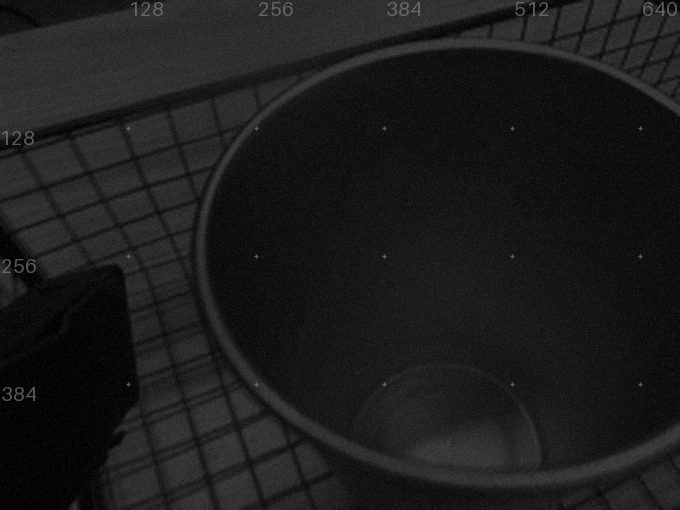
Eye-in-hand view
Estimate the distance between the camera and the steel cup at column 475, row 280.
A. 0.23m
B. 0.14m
B
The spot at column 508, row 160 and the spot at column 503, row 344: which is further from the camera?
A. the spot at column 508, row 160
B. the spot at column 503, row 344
B
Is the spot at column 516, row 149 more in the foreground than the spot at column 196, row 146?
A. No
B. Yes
B
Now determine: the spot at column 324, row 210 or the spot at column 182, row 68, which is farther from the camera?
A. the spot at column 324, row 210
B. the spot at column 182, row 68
B
